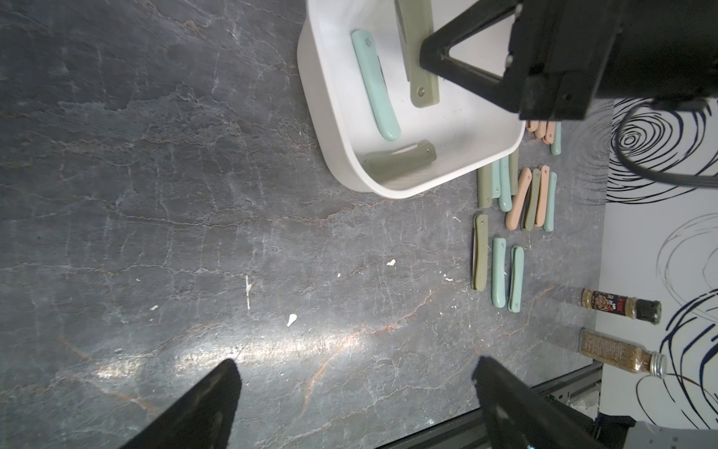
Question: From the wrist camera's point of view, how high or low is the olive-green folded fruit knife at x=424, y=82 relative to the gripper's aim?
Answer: up: 9.4 centimetres

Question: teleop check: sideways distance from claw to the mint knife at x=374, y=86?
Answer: right: 1.9 centimetres

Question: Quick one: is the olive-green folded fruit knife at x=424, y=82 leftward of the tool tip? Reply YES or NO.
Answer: NO

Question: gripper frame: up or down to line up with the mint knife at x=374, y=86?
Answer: up

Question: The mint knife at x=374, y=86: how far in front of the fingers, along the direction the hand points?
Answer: 21.9 centimetres

